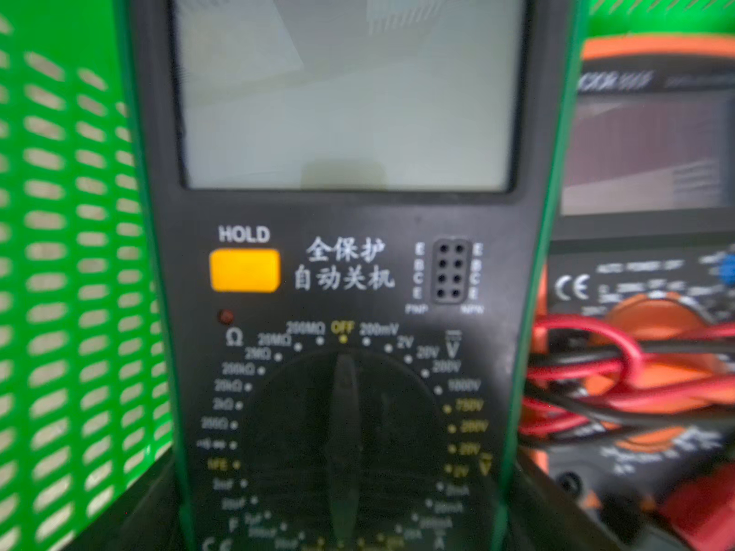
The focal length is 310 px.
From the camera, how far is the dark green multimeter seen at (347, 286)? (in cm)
5.8cm

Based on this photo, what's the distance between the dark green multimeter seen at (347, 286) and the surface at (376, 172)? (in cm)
2.0cm

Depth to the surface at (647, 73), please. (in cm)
9.2cm

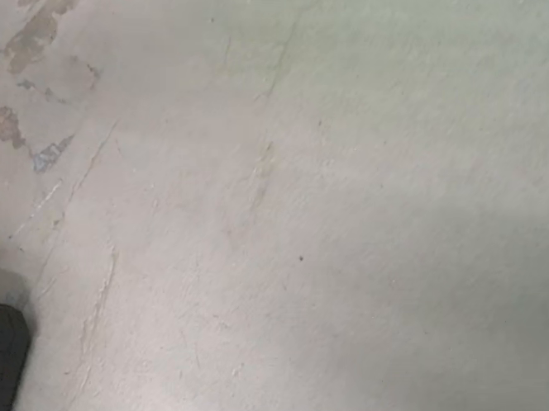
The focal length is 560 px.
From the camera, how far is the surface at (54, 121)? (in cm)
27.9cm

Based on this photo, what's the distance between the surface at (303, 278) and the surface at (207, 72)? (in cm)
9.8cm

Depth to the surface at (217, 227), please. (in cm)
22.4cm

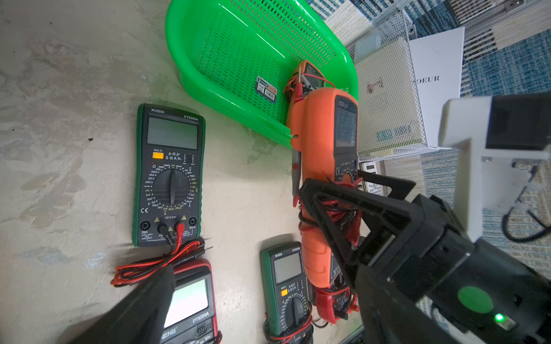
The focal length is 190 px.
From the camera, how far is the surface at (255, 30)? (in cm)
38.9cm

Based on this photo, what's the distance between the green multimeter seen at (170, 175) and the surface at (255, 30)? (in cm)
32.1cm

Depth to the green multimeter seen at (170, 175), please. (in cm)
24.8cm

